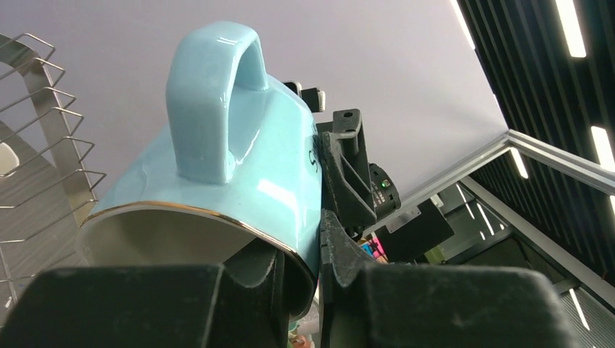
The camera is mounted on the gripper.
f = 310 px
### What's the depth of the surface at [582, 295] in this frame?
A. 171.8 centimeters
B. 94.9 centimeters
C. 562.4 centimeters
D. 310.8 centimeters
D.

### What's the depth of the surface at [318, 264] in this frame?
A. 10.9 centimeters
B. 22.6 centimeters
A.

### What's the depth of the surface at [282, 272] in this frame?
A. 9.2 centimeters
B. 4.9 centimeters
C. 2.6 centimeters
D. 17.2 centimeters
A.

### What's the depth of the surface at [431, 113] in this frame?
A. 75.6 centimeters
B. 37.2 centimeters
A.

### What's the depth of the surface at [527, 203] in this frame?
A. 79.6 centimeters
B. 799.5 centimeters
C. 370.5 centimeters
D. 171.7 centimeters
C.

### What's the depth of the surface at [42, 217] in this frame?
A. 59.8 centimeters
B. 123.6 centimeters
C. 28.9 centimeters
A.

